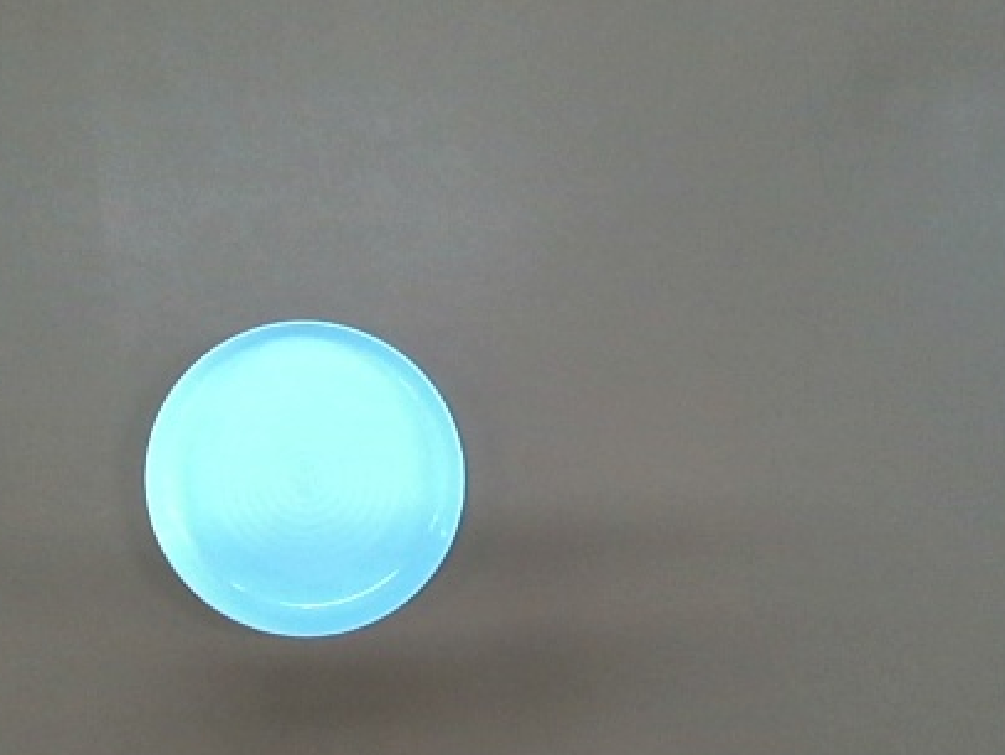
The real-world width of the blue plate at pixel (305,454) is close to 0.184 m.
